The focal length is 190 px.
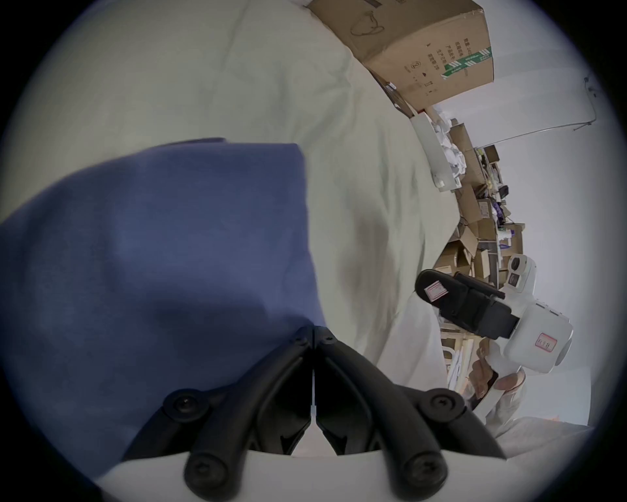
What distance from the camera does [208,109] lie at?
10.2 cm

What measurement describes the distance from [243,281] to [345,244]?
10.0 centimetres

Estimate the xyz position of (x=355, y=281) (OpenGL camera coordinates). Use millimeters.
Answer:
(40, -29, -176)

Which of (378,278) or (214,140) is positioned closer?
(214,140)

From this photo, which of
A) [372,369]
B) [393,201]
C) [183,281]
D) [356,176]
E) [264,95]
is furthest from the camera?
[393,201]

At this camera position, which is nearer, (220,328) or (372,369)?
(372,369)

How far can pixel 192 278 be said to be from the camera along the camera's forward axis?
0.091 meters

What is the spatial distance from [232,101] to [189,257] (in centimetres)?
13.4

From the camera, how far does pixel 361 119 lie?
9.38 inches

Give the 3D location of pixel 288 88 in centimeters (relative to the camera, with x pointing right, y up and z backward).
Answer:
(-2.8, 18.4, -15.5)

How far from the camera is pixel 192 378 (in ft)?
0.259

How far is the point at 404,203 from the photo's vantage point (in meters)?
0.271

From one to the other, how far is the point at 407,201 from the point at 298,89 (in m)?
0.238

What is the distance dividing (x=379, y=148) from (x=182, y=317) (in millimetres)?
315

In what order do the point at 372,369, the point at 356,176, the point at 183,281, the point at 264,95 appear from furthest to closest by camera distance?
the point at 356,176
the point at 264,95
the point at 183,281
the point at 372,369

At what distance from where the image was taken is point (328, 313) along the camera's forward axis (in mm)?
152

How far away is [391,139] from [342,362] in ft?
1.237

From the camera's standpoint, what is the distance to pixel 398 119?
1.232ft

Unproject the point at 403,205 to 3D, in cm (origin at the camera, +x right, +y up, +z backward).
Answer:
(14.2, 7.4, -26.7)

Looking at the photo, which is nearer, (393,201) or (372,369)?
(372,369)

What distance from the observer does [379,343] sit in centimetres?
19.3

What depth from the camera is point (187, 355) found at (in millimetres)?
82

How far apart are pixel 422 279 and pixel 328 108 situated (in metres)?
0.234
